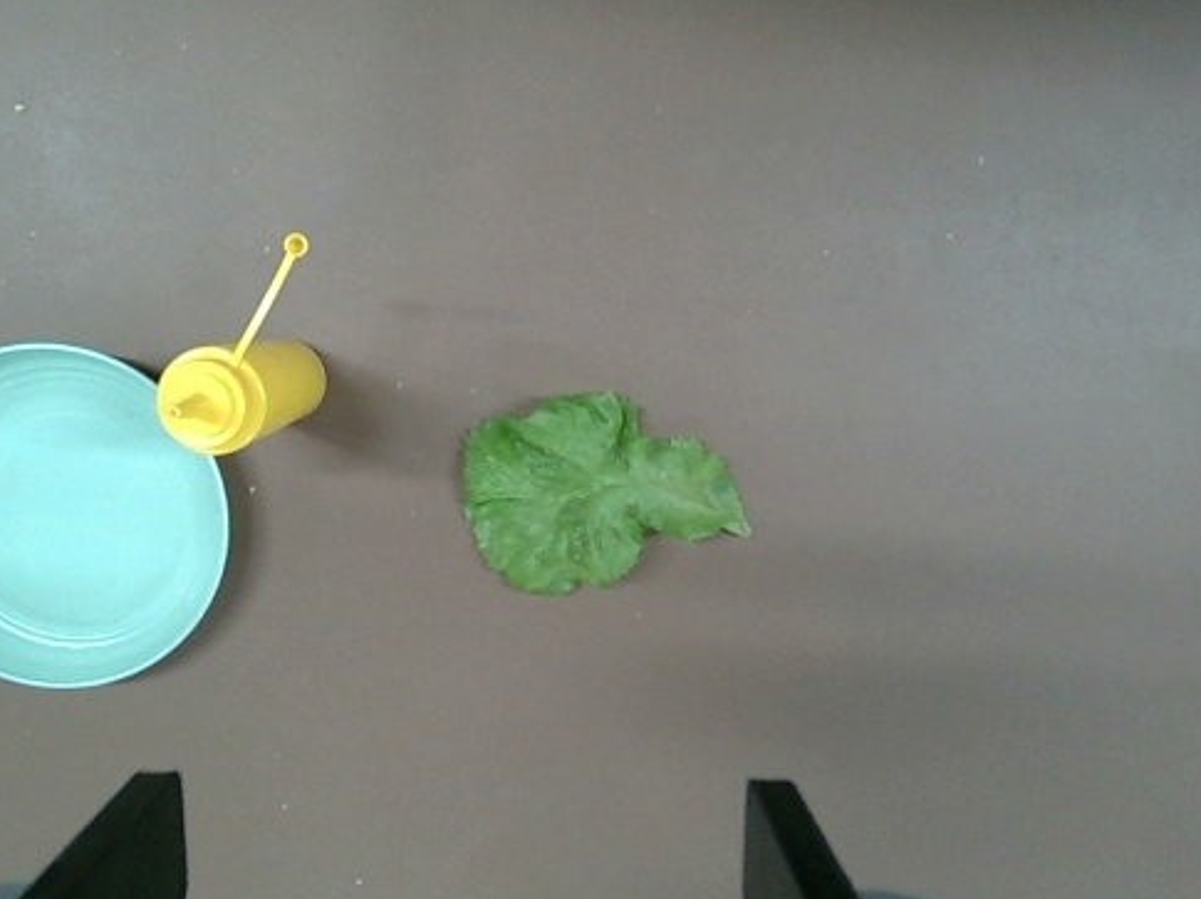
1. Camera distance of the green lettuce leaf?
It's 55.6 cm away.
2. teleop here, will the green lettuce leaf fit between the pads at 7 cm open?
no
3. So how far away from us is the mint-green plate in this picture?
55.7 cm or so.
